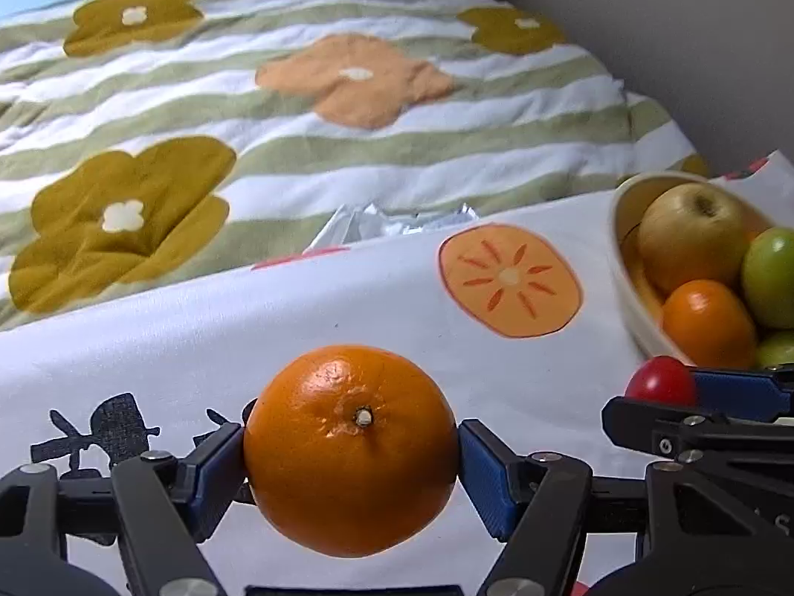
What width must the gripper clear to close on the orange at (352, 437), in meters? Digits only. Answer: 0.053
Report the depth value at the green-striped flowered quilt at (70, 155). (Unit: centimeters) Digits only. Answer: 64.2
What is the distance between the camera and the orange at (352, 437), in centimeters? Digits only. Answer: 12.6
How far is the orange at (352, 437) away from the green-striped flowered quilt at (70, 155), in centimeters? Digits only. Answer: 67.5
